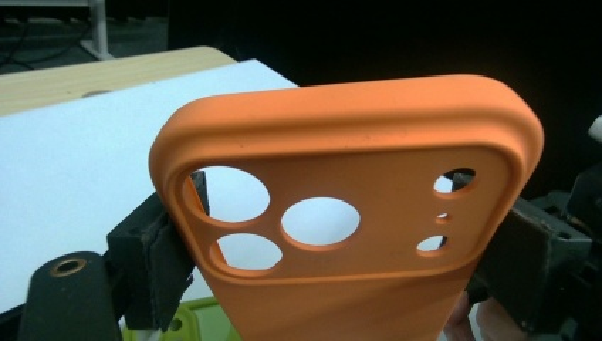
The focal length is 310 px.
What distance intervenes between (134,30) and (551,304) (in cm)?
230.7

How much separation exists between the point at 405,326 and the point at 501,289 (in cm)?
4.0

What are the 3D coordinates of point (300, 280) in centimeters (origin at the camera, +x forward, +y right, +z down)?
(8.2, 0.0, 2.9)

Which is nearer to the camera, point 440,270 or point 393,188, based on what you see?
point 393,188

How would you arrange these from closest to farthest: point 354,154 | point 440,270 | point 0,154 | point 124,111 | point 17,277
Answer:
point 354,154 → point 440,270 → point 17,277 → point 0,154 → point 124,111

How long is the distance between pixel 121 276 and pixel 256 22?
126.2 centimetres

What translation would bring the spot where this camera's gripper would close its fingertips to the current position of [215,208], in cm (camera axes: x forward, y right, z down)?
(15.4, -8.4, 3.0)

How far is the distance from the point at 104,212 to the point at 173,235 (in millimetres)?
194

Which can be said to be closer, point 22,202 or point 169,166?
point 169,166

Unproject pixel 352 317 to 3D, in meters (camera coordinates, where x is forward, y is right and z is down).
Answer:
(0.097, 0.016, 0.046)

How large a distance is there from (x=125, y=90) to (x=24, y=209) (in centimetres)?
17.3

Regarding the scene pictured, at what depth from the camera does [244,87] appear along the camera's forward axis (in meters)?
0.425

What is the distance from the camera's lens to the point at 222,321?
19.1cm

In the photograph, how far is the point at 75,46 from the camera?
1564 millimetres

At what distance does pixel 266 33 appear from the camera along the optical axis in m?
1.152

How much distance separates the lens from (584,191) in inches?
5.26

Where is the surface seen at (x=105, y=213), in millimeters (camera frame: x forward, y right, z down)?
(229, -146, 32)

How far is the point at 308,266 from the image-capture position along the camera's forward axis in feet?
0.258

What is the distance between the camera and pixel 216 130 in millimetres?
56

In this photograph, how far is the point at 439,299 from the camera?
0.297 ft

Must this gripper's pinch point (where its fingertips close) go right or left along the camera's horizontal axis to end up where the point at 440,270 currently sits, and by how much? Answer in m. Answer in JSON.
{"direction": "right", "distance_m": 0.027}

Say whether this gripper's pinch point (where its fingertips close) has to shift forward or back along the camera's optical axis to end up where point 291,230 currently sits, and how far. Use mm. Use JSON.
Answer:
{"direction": "forward", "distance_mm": 163}

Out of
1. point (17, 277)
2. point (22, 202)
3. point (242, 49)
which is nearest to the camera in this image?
point (17, 277)

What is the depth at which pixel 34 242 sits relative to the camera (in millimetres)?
199

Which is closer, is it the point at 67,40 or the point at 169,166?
the point at 169,166

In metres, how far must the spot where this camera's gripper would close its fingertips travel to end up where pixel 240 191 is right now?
0.191

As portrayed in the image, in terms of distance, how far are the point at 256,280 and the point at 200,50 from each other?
0.505m
